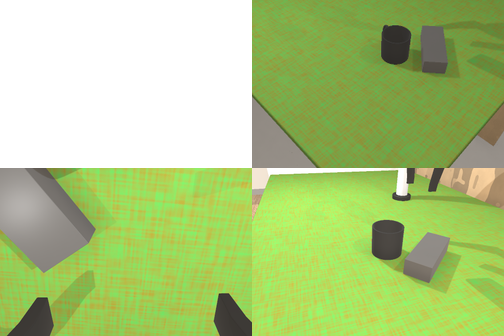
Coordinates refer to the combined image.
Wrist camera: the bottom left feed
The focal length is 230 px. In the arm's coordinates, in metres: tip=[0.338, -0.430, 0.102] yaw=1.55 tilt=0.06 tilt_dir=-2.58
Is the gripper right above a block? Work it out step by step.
Block: at (37, 207)
Going straight down, the gripper lands at: (137, 221)
Gap right in the picture ~ -0.098 m
Gap up in the picture ~ 0.029 m
Picture right, in the arm's axes = (cos(yaw), sin(yaw)) = (cos(1.55), sin(1.55)) = (0.021, 1.000)
Picture up, in the arm's axes = (-sin(yaw), cos(yaw)) = (-1.000, 0.021)
Move = gap right * picture right + gap up * picture up = -0.098 * (0.021, 1.000) + 0.029 * (-1.000, 0.021) = (-0.031, -0.097) m
Goal = tip + move = (0.338, -0.430) + (-0.031, -0.097) = (0.307, -0.527) m
Distance to move = sqrt((-0.031)**2 + (-0.097)**2) = 0.102 m
Lined up (within 0.02 m)? 0.102 >= 0.02, so no
